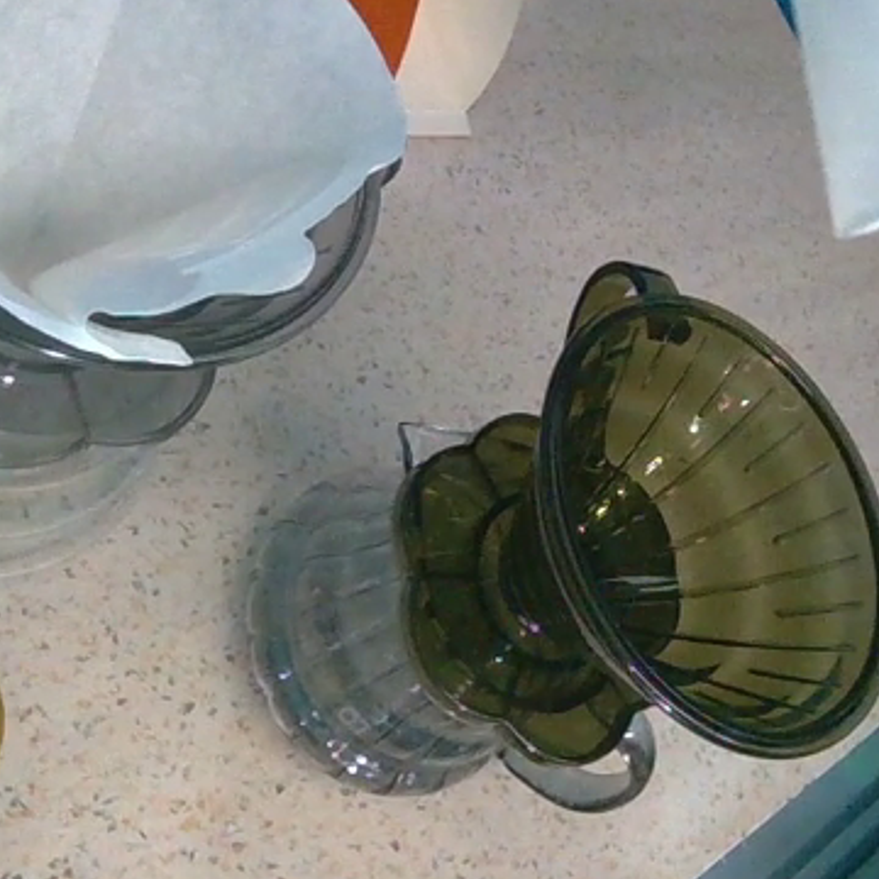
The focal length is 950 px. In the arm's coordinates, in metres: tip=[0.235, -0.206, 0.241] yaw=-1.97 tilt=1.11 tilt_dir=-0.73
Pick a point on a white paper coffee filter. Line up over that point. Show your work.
White paper coffee filter: pixel (72, 57)
Where the gripper would land: (10, 817)
Gap right in the picture ≈ -0.047 m, ignoring height (the point only appears right of the landing spot because of the viewpoint)
Gap up in the picture ≈ 0.132 m
Picture right, in the arm's axes = (cos(yaw), sin(yaw)) = (cos(-1.97), sin(-1.97)) = (-0.389, -0.921)
Picture up, in the arm's axes = (-sin(yaw), cos(yaw)) = (0.921, -0.389)
Move = gap right × picture right + gap up × picture up = -0.047 × (-0.389, -0.921) + 0.132 × (0.921, -0.389) = (0.140, -0.008) m
Target = tip + move = (0.235, -0.206) + (0.140, -0.008) = (0.375, -0.214) m
Distance to move = √(0.140² + (-0.008)²) = 0.140 m
Lined up before the move (within 0.02 m)? 0.140 ≥ 0.02, so no
